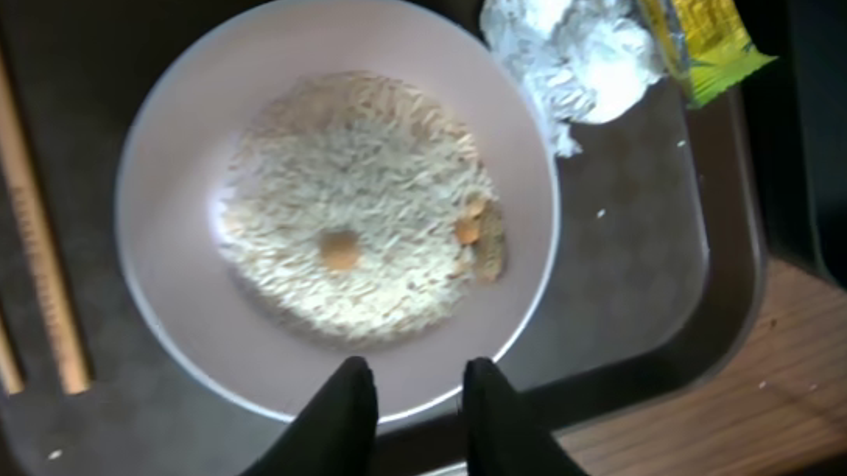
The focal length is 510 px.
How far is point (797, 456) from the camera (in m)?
0.220
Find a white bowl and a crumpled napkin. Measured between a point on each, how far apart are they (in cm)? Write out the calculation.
White bowl: at (165, 161), depth ~ 13.9 cm
Crumpled napkin: at (564, 21), depth ~ 16.4 cm
Offset across the image ~ 12.7 cm
Depth offset = 16.4 - 13.9 = 2.5 cm
Straight-line distance = sqrt(offset across the image**2 + depth offset**2) = sqrt(12.7**2 + 2.5**2) = 12.9 cm
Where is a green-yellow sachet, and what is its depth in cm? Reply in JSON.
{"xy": [682, 5], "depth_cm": 14.8}
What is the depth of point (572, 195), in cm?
19.2
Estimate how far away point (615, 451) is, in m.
0.208
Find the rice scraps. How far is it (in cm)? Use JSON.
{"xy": [354, 207], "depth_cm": 16.6}
